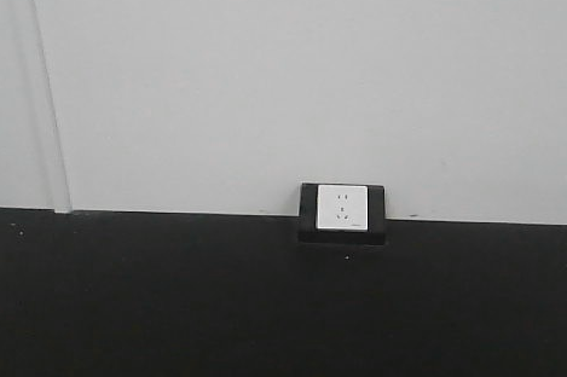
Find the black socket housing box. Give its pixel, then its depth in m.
(377, 231), 0.990 m
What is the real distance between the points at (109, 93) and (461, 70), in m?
0.585
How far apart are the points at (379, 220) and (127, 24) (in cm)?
52.0
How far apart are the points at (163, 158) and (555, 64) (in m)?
0.673
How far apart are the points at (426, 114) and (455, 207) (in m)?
0.185
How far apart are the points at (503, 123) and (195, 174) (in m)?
0.536
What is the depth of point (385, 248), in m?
0.987
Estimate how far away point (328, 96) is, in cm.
98.7
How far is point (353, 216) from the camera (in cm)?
99.2
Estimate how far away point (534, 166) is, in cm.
102.2
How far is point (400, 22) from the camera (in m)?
0.930
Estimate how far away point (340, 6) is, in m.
0.921
